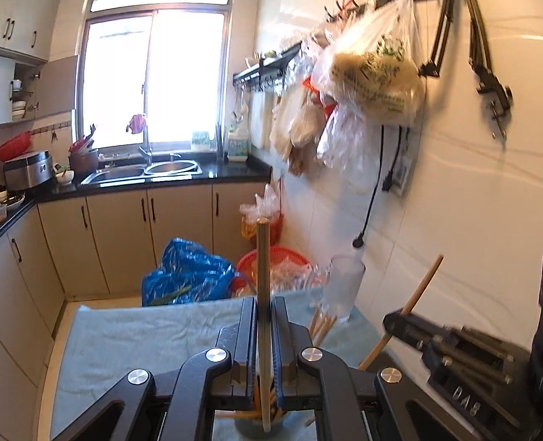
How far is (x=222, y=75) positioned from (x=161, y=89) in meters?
0.461

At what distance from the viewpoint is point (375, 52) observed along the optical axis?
0.412 meters

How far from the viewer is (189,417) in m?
0.048

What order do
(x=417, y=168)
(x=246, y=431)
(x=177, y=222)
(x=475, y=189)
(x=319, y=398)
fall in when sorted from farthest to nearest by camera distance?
1. (x=177, y=222)
2. (x=417, y=168)
3. (x=475, y=189)
4. (x=246, y=431)
5. (x=319, y=398)

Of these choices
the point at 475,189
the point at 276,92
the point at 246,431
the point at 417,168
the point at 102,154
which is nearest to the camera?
the point at 246,431

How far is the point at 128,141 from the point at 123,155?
114 millimetres

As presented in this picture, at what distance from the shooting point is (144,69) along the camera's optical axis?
146.7 centimetres

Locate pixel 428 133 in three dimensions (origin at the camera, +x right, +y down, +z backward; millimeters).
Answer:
(375, -214, -499)

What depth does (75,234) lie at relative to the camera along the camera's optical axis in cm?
115.5

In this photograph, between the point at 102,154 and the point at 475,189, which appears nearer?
the point at 475,189

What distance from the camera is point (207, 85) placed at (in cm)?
169.3

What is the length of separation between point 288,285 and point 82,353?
0.738 meters

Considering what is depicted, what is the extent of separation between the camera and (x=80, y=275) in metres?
1.251

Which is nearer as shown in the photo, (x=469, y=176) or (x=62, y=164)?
(x=469, y=176)

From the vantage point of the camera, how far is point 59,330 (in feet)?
3.424

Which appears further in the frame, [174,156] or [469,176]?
[174,156]

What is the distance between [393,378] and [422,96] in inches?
23.82

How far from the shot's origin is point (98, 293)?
134.2cm

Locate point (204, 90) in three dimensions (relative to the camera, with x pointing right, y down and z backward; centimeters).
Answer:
(-49.4, -99.4, -170.1)

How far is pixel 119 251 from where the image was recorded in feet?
4.267

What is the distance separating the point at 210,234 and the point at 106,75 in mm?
1467

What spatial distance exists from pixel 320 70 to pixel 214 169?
43.96 inches

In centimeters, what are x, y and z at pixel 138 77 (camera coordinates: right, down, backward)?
(-96.8, -108.6, -147.6)
